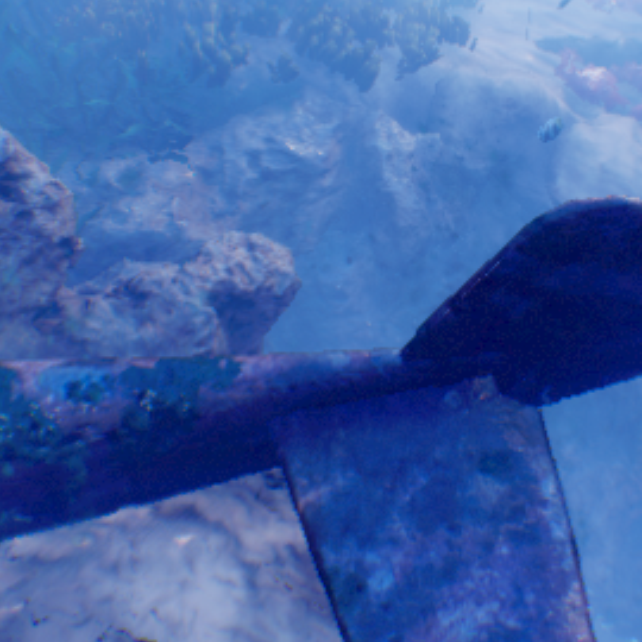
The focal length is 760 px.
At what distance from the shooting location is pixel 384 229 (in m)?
12.7

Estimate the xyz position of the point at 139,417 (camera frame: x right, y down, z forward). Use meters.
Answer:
(-1.01, 0.50, 4.90)

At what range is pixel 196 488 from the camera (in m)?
5.56

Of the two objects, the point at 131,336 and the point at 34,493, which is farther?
the point at 131,336

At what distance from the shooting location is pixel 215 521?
5754mm

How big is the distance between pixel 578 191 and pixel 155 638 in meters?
9.46

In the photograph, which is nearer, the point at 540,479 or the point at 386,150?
the point at 540,479

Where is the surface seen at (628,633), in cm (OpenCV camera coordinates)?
(602, 589, 1527)

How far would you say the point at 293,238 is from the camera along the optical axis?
448 inches

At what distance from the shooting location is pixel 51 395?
15.9 ft

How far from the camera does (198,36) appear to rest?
1231cm

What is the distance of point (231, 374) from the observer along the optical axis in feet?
16.1

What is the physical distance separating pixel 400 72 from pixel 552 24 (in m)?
6.96

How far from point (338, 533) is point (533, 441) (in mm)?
1251

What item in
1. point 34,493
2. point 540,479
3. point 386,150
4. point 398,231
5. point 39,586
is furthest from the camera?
point 398,231

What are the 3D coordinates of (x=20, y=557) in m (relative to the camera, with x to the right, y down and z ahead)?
(-1.98, 1.53, 6.14)

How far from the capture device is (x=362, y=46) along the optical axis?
1297 cm

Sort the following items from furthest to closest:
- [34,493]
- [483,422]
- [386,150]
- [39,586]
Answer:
[386,150] > [39,586] > [34,493] > [483,422]

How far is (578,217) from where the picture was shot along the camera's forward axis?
411 cm

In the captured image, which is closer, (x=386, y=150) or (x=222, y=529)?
(x=222, y=529)

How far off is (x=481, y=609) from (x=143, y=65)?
8.86 metres

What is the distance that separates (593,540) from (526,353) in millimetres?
10696

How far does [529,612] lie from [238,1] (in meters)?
12.6
